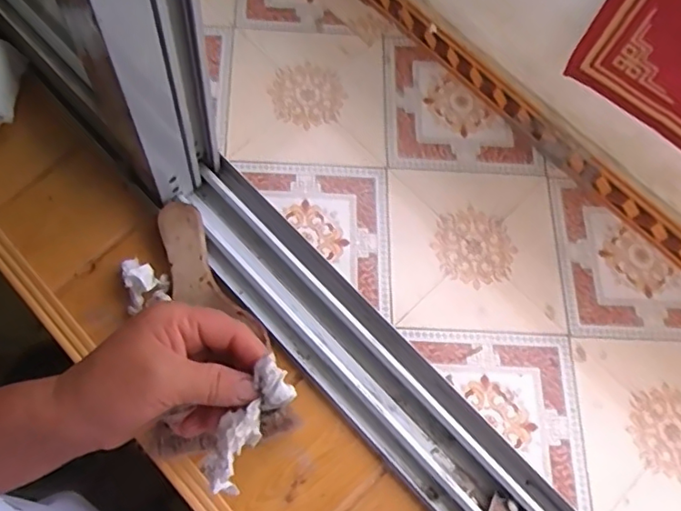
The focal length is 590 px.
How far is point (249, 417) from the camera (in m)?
0.31
